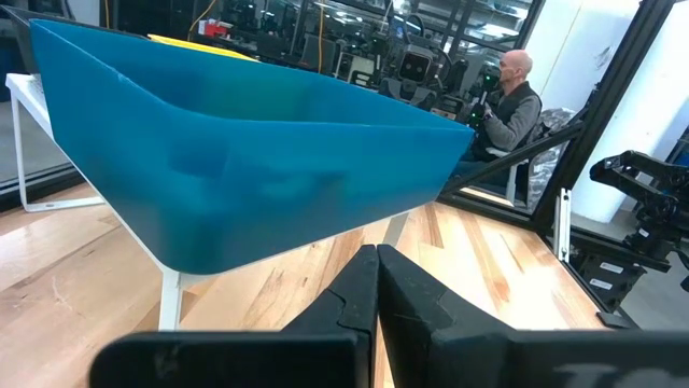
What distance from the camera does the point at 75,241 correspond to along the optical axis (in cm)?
33.6

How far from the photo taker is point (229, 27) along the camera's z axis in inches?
152.11

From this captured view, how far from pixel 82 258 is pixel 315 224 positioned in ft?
0.898

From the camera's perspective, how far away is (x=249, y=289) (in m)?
0.345

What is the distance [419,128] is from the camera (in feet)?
0.655

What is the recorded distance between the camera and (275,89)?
0.336m

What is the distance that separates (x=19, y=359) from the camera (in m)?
0.226

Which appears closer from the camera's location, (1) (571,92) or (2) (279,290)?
(2) (279,290)

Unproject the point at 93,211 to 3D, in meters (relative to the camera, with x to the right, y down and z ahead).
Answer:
(-0.284, 0.016, 0.387)

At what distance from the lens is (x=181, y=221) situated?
12.7 cm

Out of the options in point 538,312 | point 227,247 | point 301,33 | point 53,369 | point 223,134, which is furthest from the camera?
point 301,33

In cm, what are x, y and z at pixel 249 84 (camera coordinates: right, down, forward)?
(-8.7, -10.1, 31.2)

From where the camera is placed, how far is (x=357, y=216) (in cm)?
20.3

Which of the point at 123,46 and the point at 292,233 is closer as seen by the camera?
the point at 292,233

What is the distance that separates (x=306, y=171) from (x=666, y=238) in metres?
0.898

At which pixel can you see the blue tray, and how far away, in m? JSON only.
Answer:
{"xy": [248, 171], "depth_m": 0.123}

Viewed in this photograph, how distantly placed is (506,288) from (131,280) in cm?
45.7

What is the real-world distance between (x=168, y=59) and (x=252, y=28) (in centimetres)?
412.0
